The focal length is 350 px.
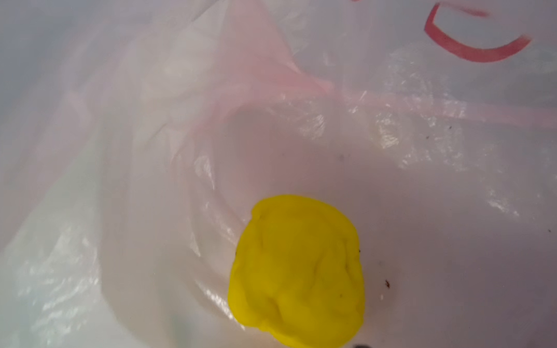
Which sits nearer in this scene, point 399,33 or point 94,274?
point 94,274

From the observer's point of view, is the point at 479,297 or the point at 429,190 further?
the point at 429,190

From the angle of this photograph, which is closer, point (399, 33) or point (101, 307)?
point (101, 307)

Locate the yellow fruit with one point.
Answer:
(297,273)

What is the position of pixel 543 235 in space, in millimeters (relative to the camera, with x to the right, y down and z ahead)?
(135, 29, 214)

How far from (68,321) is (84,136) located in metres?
0.14

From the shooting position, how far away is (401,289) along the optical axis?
0.21 meters

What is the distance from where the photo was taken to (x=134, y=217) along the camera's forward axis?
25.0cm

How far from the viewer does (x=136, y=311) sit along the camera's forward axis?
22.7 cm

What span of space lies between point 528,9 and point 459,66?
2.21 inches

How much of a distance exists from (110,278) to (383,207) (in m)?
0.19

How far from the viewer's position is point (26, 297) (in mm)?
240

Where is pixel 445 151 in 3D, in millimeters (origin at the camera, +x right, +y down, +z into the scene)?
(98, -13, 237)

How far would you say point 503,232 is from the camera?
0.712ft

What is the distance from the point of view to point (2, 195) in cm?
27.6

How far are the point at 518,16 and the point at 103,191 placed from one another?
313mm

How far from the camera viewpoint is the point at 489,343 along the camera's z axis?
7.87 inches

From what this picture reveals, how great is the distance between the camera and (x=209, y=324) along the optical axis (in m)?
0.22
